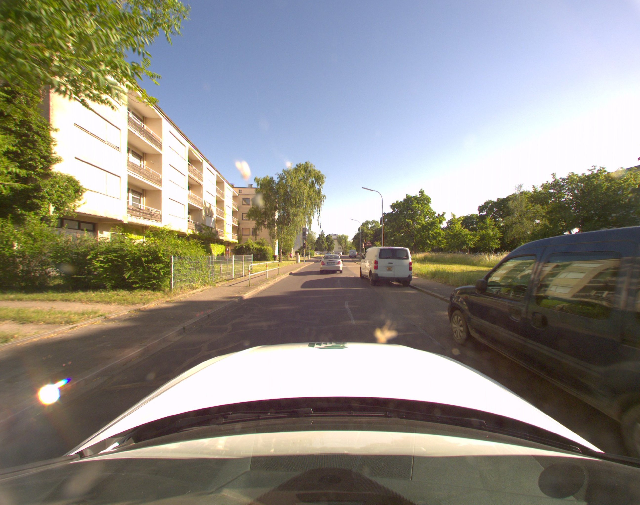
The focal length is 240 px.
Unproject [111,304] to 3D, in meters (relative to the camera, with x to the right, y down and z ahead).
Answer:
(-5.83, 1.45, 6.56)

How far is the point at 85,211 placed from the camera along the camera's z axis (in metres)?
11.8

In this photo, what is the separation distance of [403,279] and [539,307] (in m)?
8.64

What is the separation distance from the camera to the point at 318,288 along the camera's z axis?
10.5 metres

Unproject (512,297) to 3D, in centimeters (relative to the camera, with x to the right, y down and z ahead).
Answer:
(224, 55, 285)

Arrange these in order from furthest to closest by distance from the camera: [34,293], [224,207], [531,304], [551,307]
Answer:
[224,207]
[34,293]
[531,304]
[551,307]

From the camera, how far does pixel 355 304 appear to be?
23.3 feet

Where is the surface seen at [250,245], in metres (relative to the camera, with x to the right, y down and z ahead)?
(-11.17, -0.83, 36.35)

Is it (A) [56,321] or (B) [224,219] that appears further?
(B) [224,219]

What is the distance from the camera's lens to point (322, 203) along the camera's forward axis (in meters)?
32.9

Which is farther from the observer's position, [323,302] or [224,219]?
[224,219]

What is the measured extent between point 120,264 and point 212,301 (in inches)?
137

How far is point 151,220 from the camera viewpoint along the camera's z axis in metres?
17.4

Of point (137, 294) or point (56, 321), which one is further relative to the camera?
point (137, 294)

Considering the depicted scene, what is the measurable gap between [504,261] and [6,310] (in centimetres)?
1011

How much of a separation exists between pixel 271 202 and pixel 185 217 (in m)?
9.22

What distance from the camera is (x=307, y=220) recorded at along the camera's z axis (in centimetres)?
3338

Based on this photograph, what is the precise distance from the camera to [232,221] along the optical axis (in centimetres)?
4034

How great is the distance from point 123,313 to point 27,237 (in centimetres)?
503

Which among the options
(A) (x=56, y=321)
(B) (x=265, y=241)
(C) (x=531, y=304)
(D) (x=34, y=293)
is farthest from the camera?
(B) (x=265, y=241)

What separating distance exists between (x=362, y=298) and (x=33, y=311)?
836 centimetres

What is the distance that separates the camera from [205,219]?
28286mm

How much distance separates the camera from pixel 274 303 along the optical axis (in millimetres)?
7396
